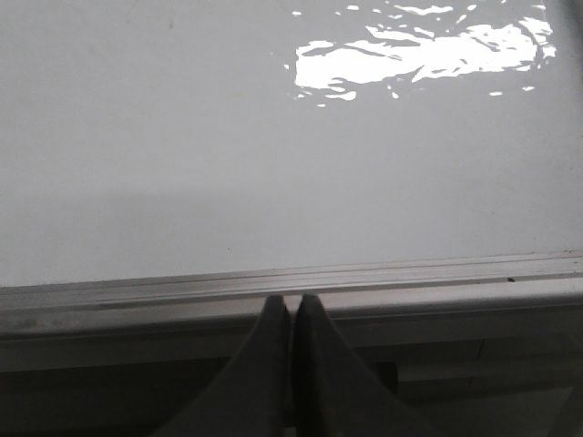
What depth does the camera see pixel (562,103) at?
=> 19.5 cm
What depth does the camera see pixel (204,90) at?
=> 19.4 cm
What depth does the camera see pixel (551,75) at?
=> 19.7 cm
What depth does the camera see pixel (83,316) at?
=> 17.0 cm
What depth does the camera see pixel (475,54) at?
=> 19.9 cm
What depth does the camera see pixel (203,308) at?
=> 17.4 cm
